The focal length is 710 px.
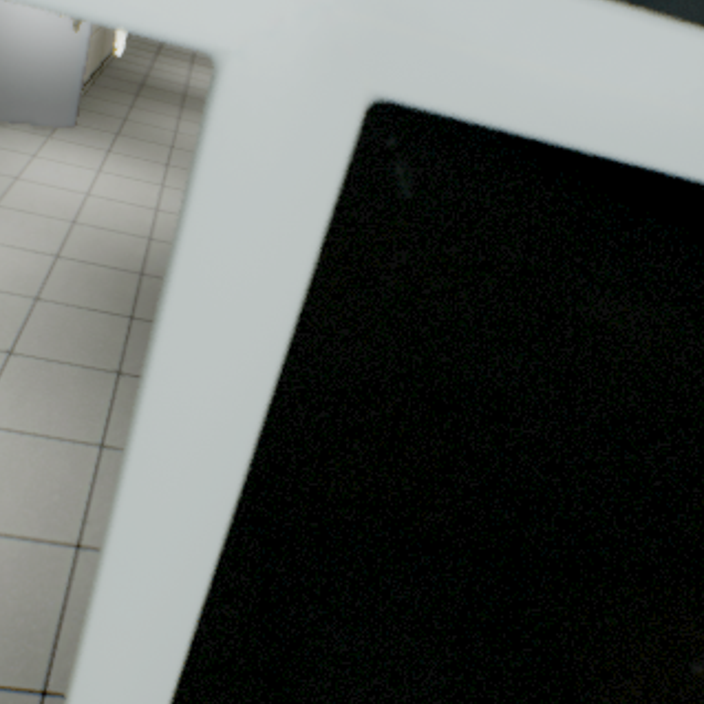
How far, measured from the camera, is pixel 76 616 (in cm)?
226

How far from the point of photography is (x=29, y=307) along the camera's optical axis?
11.3 feet

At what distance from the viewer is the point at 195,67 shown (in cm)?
916

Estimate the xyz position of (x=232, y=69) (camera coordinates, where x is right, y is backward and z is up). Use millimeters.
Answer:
(-55, -306, 130)

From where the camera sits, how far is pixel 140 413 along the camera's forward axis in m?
0.41

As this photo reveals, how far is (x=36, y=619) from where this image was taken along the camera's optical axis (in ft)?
7.23

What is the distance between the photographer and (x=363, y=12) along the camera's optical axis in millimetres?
302

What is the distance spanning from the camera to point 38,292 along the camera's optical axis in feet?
11.7

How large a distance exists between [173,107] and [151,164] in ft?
6.46

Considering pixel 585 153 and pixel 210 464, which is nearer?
pixel 585 153

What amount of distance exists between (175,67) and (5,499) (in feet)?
25.4

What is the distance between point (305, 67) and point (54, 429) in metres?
2.83

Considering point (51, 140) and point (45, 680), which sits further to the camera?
point (51, 140)

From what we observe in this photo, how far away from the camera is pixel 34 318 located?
11.1ft

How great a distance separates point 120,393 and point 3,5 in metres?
3.60

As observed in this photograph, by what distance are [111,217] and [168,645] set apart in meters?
4.46

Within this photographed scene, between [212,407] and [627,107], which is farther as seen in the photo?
[212,407]

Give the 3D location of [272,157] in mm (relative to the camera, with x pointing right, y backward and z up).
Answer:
(-39, -333, 95)

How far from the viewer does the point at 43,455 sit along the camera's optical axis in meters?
2.71

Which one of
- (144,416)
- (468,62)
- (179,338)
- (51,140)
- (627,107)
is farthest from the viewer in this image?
(51,140)

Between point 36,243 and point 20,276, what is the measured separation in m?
0.41

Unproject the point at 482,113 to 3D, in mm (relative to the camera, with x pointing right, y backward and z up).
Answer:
(62, -338, 116)

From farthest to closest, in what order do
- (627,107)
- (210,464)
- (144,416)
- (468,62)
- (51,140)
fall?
(51,140), (210,464), (144,416), (627,107), (468,62)
